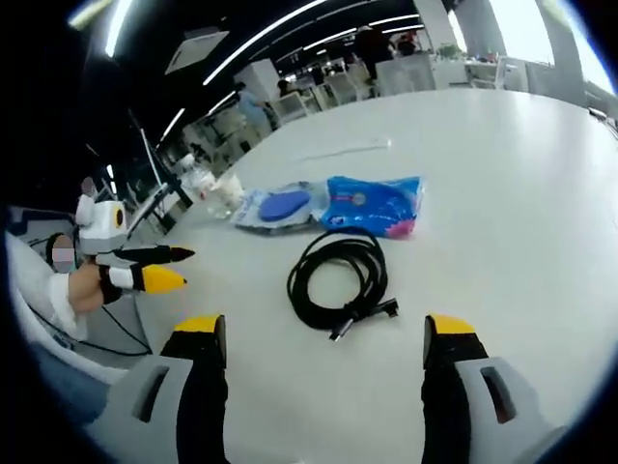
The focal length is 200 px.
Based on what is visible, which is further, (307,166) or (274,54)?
(274,54)

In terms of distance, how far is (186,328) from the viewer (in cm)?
7.7

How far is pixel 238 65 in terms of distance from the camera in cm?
366.2

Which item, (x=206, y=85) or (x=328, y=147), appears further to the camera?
(x=206, y=85)

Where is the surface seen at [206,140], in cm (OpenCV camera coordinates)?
(-287.9, -213.1, 423.4)

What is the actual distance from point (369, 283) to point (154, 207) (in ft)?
2.701

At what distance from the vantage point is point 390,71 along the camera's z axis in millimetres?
1139

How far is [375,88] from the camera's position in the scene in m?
2.356

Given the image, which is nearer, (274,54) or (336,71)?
(336,71)

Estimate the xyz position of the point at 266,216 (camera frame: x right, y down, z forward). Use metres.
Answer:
(-0.096, -0.017, 0.351)

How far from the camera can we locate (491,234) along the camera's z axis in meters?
0.164

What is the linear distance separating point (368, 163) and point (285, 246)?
0.716 feet

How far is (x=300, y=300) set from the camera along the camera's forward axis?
0.671 ft

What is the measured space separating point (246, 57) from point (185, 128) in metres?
2.339

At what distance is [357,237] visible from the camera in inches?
9.82

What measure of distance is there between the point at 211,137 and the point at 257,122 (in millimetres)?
1885

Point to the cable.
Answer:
(338, 278)

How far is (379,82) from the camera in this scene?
1241 millimetres
